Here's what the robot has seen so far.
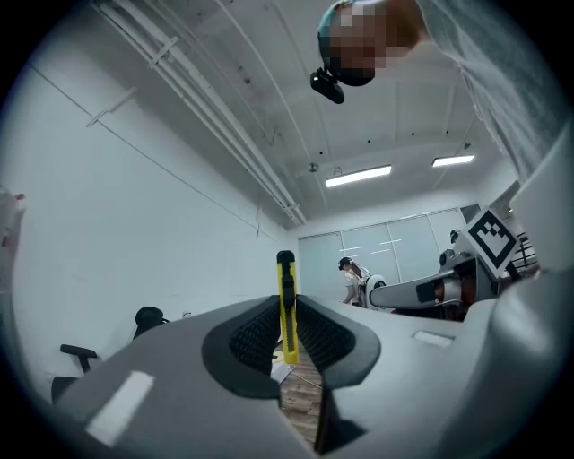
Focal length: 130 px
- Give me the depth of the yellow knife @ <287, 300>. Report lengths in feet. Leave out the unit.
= 0.3
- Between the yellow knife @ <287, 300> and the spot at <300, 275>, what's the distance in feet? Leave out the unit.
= 10.6
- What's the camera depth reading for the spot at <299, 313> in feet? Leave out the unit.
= 0.3
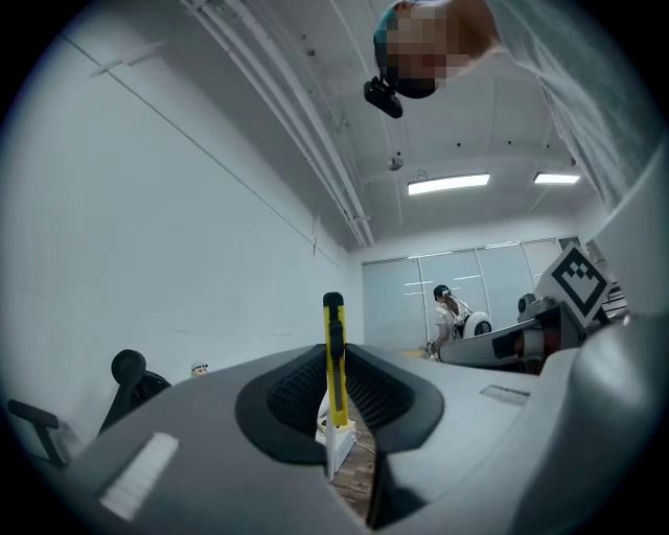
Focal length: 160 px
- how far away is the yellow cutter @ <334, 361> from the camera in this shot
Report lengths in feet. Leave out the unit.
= 0.3
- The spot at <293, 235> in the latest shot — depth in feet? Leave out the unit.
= 5.3
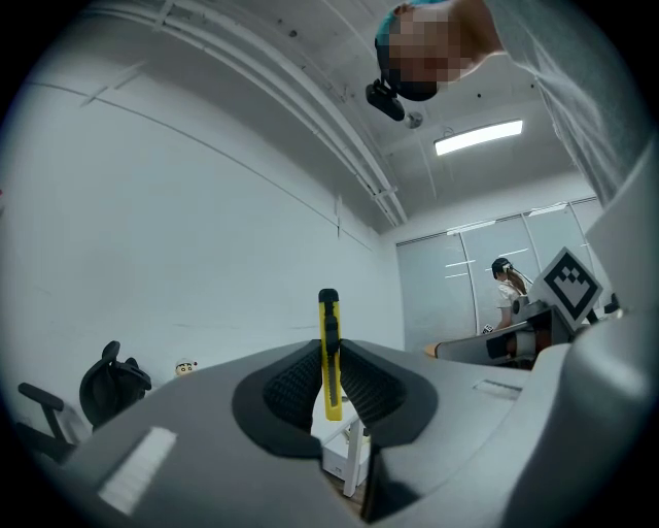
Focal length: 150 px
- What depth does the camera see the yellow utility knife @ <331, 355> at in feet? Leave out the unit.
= 0.3
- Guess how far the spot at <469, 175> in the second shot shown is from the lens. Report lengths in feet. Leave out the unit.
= 5.0
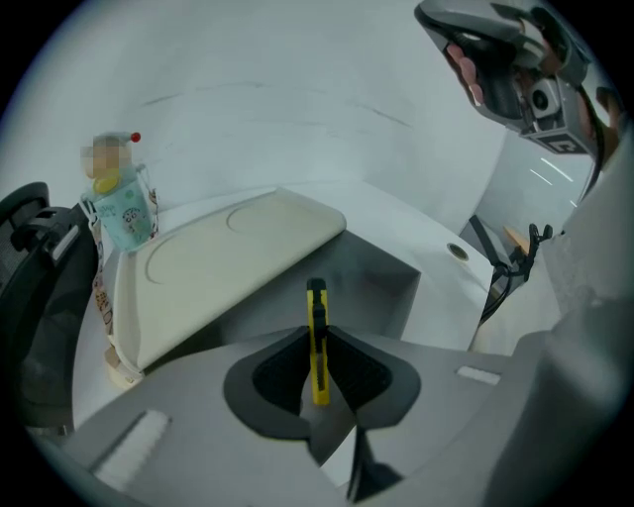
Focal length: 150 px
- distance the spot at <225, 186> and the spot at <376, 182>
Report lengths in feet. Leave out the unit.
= 2.3
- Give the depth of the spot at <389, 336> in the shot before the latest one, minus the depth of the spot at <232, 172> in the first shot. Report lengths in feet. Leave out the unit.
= 1.0
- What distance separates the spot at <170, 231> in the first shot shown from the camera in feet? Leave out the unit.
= 3.2
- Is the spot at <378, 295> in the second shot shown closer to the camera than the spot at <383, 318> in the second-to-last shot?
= No
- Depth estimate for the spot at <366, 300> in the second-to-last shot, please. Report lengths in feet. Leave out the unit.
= 6.6
